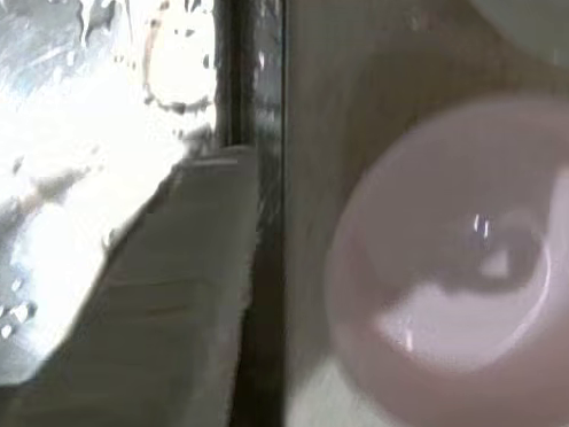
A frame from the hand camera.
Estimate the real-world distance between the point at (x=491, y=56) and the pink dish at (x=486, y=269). Approximately 8.1 cm
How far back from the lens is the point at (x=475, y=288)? Approximately 28.2 cm
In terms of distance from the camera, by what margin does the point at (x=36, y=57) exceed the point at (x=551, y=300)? Approximately 16.0 cm
